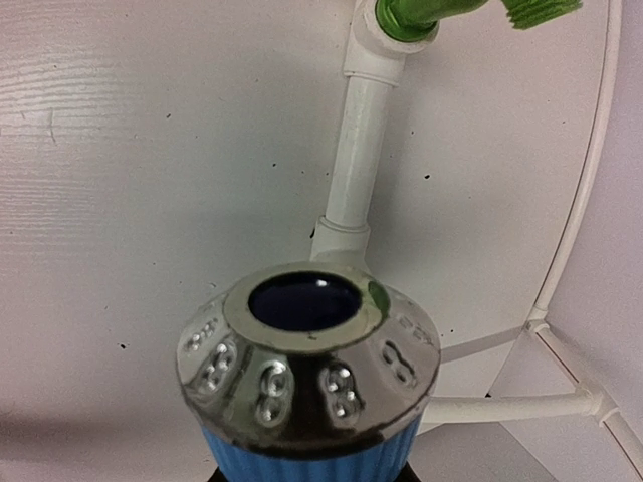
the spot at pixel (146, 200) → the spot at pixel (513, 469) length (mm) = 643
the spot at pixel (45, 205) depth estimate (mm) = 148
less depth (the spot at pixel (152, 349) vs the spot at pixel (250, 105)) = spot at pixel (250, 105)
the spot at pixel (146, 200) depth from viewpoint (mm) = 174
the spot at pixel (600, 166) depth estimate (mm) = 377
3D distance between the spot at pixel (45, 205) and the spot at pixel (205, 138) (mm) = 98
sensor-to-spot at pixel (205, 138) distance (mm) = 174
